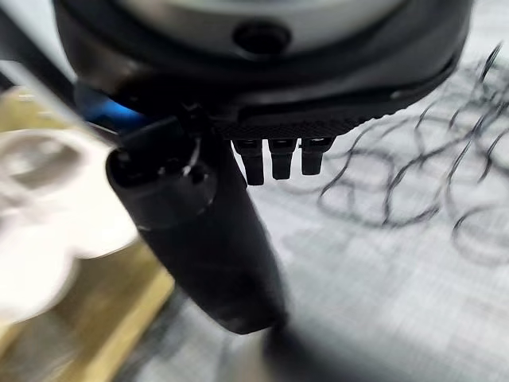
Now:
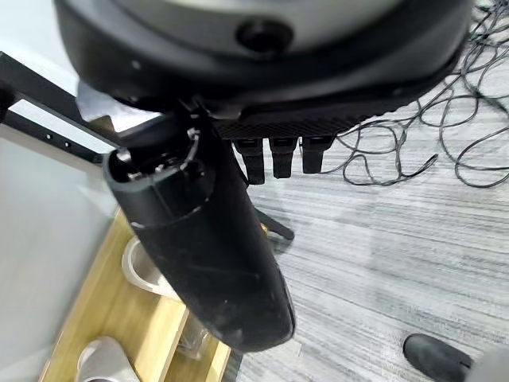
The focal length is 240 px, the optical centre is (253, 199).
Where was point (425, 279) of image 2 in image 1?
[390, 368]
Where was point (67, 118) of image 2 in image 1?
out of view
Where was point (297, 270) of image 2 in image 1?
hidden
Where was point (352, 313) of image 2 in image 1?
out of view
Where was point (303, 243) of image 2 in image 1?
hidden
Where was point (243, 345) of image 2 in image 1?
on the gripper
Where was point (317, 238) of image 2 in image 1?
hidden
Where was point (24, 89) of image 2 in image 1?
out of view
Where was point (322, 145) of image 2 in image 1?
on the gripper
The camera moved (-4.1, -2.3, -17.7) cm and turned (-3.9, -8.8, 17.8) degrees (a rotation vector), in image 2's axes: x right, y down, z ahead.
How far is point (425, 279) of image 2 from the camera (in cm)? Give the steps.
Match in image 1: (390, 368)
Lens distortion: small
Without the rotation = (390, 368) rotated by (3.9, 8.8, -17.8) degrees = (485, 305)
Parallax in x = 485 - 425 = 60 px
Pixels from centre = 485 - 253 = 232 px
Depth = (focal length * move right - pixels from centre * move ahead) / parallax = (240 * (-4.1) - 232 * (-17.7)) / 60 = (-984 - (-4106.4)) / 60 = 3122.4 / 60 = 52.0 cm
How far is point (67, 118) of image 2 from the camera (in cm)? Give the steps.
Match in image 1: out of view, so can't triangulate
Estimated depth: about 27.3 cm
